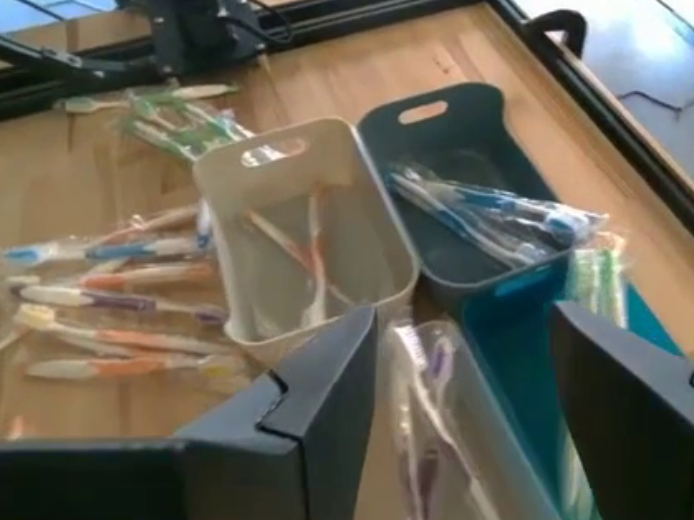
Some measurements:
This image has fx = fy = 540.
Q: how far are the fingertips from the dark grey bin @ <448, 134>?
The gap between the jaw tips and the dark grey bin @ <448, 134> is about 434 mm.
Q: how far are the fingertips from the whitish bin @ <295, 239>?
The gap between the jaw tips and the whitish bin @ <295, 239> is about 402 mm.
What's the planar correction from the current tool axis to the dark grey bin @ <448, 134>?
In the gripper frame, pointing the fingers straight at the dark grey bin @ <448, 134> calls for a shift of 15 mm to the right and 42 mm down.
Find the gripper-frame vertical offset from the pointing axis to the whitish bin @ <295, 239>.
The up/down offset of the whitish bin @ <295, 239> from the tool axis, in the gripper's frame, is 125 mm down.
